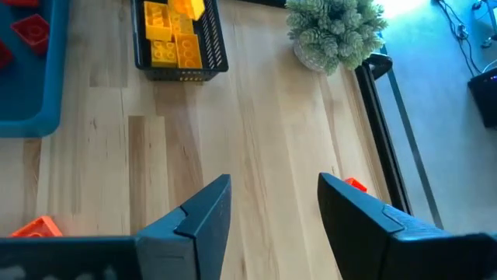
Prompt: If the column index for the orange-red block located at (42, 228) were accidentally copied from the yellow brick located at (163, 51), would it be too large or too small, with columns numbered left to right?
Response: too large

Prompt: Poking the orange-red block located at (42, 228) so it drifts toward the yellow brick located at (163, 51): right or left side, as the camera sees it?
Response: left

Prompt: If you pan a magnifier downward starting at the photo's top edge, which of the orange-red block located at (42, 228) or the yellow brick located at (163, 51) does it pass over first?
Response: the yellow brick

